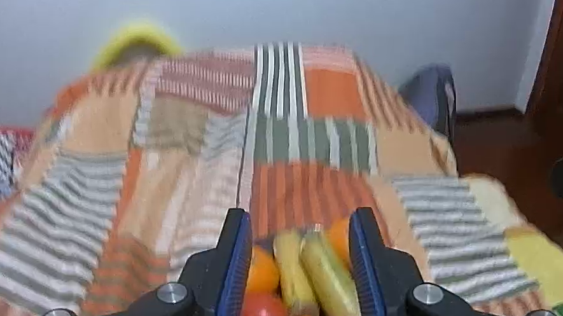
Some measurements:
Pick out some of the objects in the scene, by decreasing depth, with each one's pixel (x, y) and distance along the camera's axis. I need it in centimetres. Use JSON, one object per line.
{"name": "dark backpack", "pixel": [431, 92], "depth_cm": 159.9}
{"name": "orange fruit", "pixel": [337, 234], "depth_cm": 39.1}
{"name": "orange fruit", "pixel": [263, 273], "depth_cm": 34.8}

